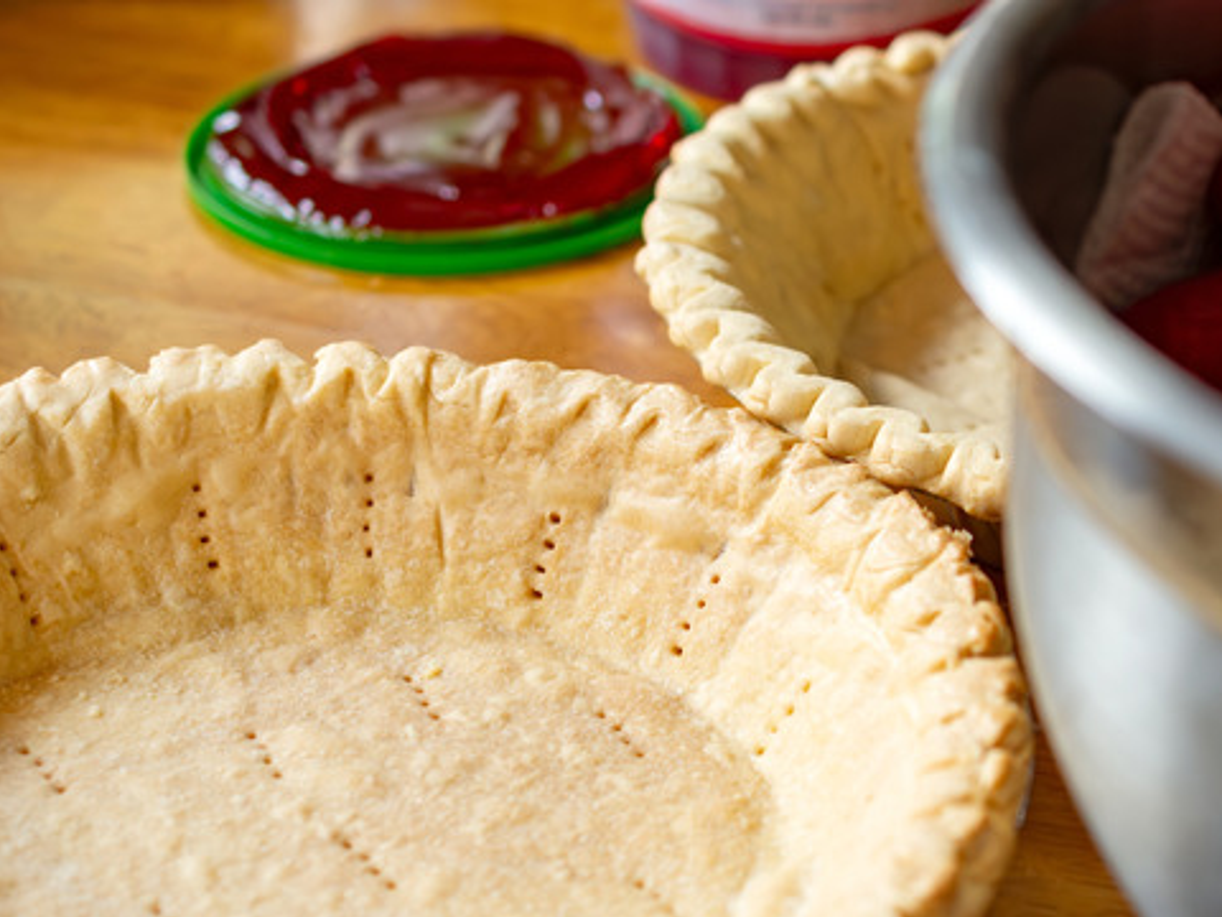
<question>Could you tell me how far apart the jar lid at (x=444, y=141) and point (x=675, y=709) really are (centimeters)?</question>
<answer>23</answer>
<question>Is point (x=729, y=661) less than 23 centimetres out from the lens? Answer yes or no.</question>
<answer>No</answer>
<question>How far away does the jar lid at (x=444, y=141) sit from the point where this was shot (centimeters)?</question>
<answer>70</answer>
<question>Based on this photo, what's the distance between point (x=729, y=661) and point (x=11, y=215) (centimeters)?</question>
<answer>26</answer>
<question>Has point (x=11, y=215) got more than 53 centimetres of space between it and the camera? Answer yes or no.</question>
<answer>Yes</answer>
